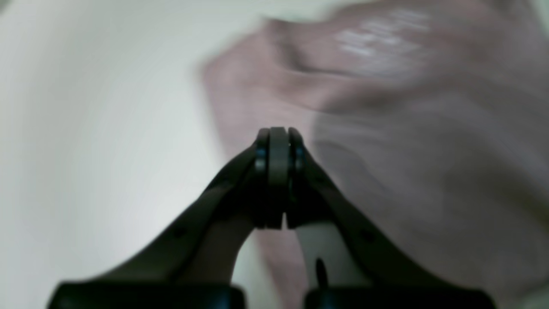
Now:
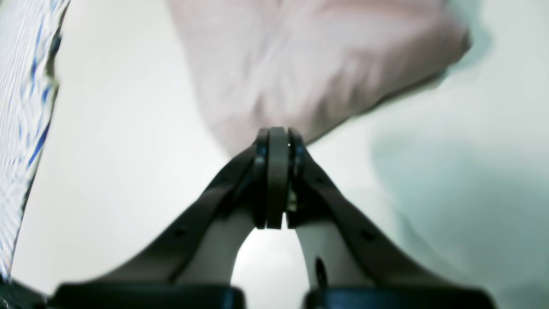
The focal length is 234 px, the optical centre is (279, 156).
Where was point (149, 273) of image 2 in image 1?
on the gripper
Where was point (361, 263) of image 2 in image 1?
on the gripper
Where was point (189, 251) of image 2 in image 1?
on the gripper
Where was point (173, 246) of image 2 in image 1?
on the gripper
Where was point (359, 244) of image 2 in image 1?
on the gripper
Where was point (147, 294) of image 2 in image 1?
on the gripper
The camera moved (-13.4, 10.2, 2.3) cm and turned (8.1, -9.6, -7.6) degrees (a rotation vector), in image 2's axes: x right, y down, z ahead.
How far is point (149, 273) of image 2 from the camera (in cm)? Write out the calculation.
Same point in image 1: it moves with the camera, so can't triangulate
Depth by eye ≈ 5.0 cm
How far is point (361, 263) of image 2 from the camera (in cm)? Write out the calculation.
Same point in image 1: it moves with the camera, so can't triangulate
Depth by eye ≈ 5.4 cm
